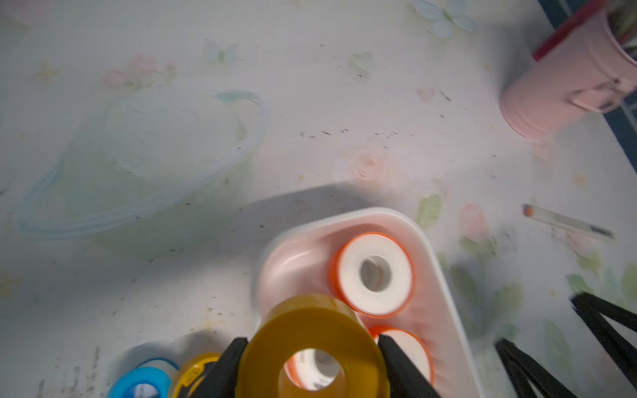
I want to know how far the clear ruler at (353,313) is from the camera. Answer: not found
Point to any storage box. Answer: (416,232)
